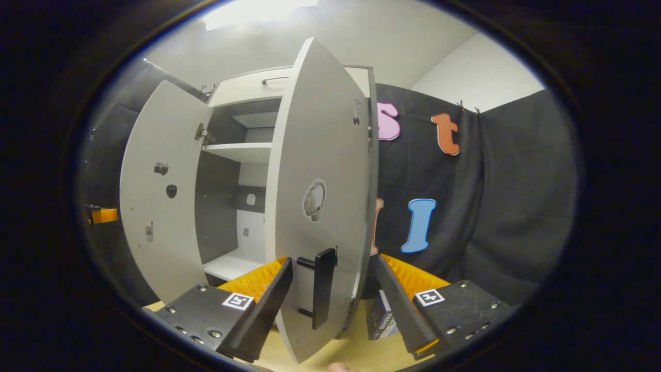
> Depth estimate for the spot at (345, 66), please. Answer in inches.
15.5 inches
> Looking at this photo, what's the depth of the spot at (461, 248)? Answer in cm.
71.1 centimeters
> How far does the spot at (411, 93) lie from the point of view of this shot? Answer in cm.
72.8 centimeters
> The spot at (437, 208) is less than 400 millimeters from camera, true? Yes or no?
no
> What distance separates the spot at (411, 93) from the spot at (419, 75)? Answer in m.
1.457 meters
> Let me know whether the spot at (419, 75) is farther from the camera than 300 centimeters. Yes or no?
no
